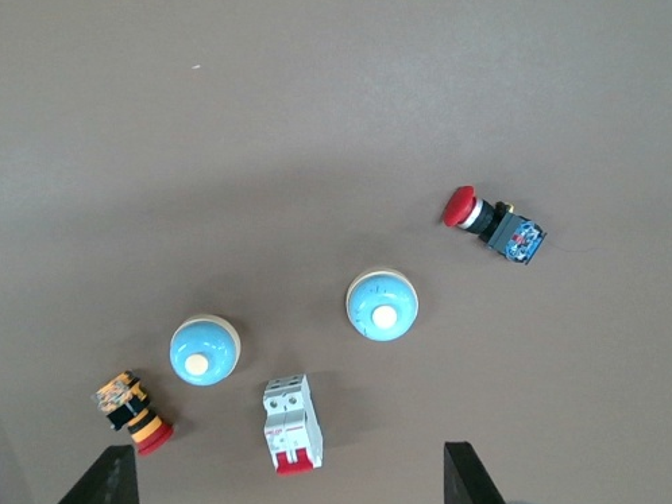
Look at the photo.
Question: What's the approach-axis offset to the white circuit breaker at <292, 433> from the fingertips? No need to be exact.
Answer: ~0.27m.

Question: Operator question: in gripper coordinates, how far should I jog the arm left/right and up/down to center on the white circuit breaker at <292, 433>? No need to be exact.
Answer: 0.01m to the left and 0.12m down.

